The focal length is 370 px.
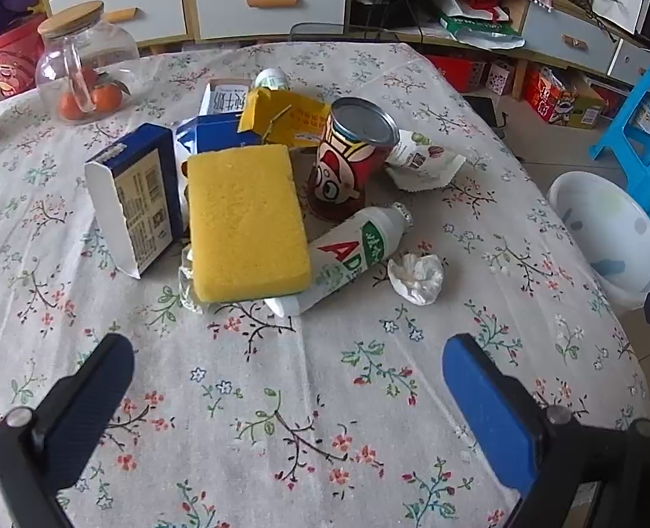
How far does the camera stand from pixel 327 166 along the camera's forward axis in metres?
0.243

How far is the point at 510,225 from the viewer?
11.58 inches

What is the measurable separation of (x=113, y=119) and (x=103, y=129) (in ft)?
0.063

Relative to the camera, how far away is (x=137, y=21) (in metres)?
0.671

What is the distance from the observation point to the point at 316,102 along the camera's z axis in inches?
12.25

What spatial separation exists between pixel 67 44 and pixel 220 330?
0.319 m

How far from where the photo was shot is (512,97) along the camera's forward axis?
108.2 cm

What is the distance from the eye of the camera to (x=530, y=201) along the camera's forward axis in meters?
0.314

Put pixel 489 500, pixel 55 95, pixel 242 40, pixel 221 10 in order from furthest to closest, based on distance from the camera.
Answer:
pixel 242 40 → pixel 221 10 → pixel 55 95 → pixel 489 500

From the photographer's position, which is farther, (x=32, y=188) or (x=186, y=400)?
(x=32, y=188)

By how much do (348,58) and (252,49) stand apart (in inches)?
5.28

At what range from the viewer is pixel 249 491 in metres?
0.168

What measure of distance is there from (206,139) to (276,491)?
0.791ft

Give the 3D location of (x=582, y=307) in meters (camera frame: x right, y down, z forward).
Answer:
(0.212, 0.039, 0.248)

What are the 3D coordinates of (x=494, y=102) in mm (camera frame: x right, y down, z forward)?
(574, -514, 1043)

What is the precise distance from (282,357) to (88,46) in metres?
0.360

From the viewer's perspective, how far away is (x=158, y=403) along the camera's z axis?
192 mm

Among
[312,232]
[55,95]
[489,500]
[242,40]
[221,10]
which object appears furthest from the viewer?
[242,40]

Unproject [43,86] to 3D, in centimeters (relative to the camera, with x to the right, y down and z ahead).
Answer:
(-31.3, -19.6, 28.9)

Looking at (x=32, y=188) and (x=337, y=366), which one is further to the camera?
(x=32, y=188)

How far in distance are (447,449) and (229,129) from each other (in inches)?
10.43

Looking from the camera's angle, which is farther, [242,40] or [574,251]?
[242,40]

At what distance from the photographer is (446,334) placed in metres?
0.233
